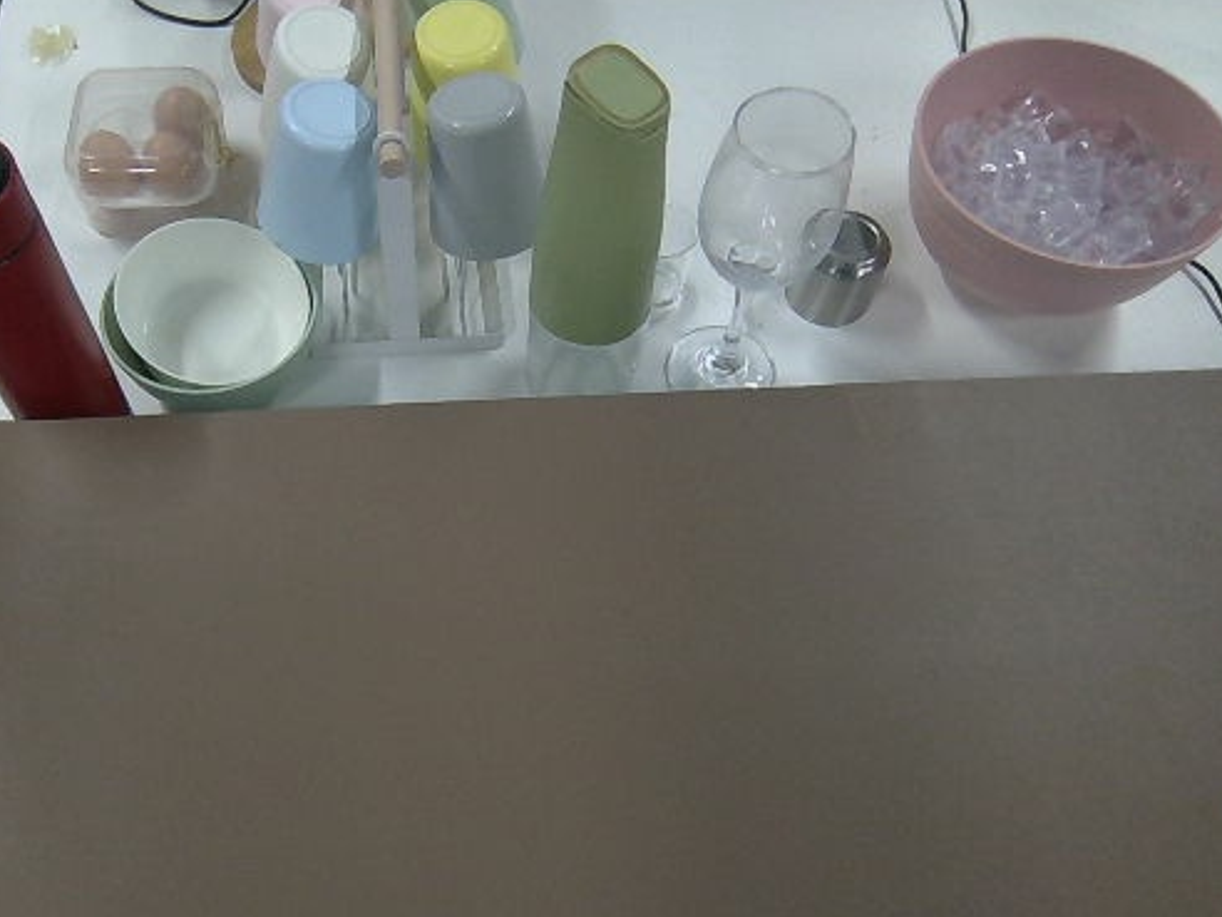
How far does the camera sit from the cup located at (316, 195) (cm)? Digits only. 65.5
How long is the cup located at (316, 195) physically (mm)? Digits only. 102
